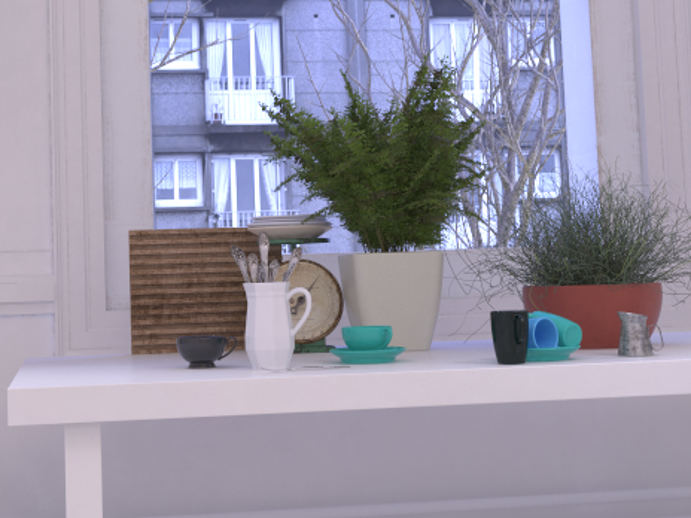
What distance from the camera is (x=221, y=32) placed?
6.22 m

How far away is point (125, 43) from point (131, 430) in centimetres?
84

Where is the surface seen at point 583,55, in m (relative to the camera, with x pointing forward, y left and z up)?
(3.12, -0.56, 0.48)

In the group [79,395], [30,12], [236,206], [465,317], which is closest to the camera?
[79,395]

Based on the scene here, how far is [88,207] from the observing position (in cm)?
279

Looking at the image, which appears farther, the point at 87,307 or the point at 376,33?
the point at 376,33

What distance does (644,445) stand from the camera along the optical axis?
9.96 ft

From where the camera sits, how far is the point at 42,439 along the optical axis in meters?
2.77

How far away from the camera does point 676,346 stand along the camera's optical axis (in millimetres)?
2292

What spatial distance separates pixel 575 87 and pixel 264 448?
1.13 meters

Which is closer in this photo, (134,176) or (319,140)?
(319,140)

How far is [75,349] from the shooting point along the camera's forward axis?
2778 millimetres

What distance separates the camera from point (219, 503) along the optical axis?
2841 mm

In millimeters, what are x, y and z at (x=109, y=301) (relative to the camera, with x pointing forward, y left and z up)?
(2836, 509, -92)

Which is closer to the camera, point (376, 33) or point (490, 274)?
point (490, 274)

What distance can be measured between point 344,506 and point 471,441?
33cm

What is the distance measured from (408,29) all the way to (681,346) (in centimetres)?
278

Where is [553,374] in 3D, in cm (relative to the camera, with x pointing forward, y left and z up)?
(193, -29, -16)

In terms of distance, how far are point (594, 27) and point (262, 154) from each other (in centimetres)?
332

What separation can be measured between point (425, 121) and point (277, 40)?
4.12 meters

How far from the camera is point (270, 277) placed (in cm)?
203

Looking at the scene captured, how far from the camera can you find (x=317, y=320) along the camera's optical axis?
2415mm

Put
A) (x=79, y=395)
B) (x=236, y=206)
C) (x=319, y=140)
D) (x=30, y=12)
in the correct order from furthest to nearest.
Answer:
1. (x=236, y=206)
2. (x=30, y=12)
3. (x=319, y=140)
4. (x=79, y=395)
